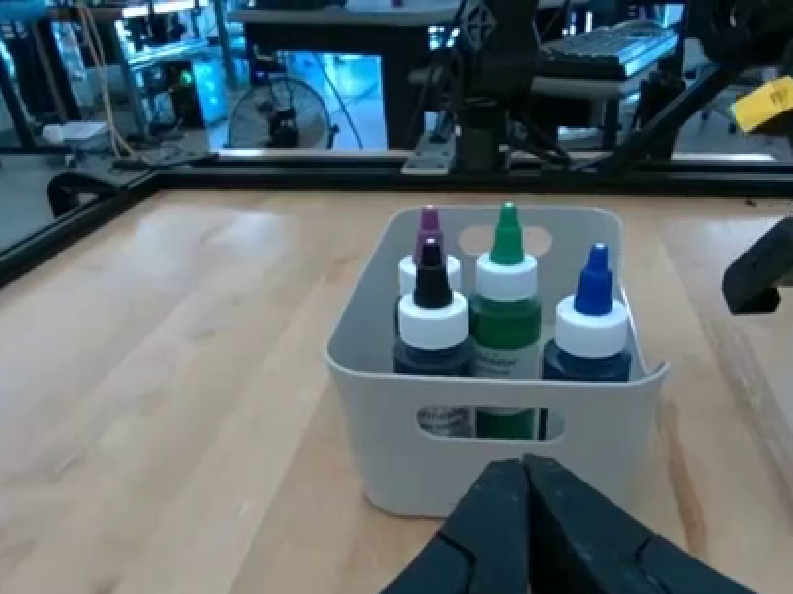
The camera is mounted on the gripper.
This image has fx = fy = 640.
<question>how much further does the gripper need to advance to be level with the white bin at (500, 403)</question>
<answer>128 mm</answer>
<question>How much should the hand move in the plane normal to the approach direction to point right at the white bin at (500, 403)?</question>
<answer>6 mm to the right / 43 mm down</answer>
